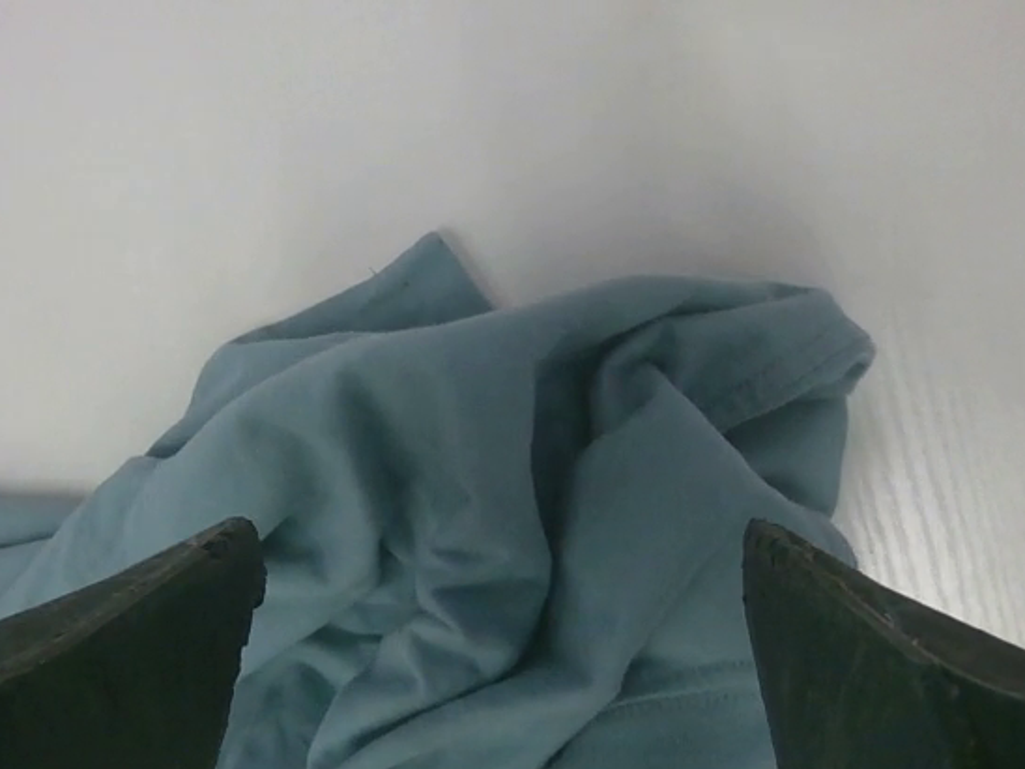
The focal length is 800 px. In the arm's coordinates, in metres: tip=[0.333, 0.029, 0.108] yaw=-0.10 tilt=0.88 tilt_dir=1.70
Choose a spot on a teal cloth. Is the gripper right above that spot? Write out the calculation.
Teal cloth: at (502, 468)
Where the gripper would land: (571, 506)
Gap right in the image ≈ -0.015 m
Gap up in the image ≈ 0.011 m
Image right, in the arm's axes = (cos(yaw), sin(yaw)) = (cos(-0.10), sin(-0.10)) = (0.995, -0.100)
Image up, in the arm's axes = (-sin(yaw), cos(yaw)) = (0.100, 0.995)
Move = gap right × image right + gap up × image up = -0.015 × (0.995, -0.100) + 0.011 × (0.100, 0.995) = (-0.014, 0.012) m
New position = tip + move = (0.333, 0.029) + (-0.014, 0.012) = (0.319, 0.041) m
Length of the move = √((-0.014)² + 0.012²) = 0.018 m
Lined up (within 0.02 m)? 0.018 < 0.02, so yes
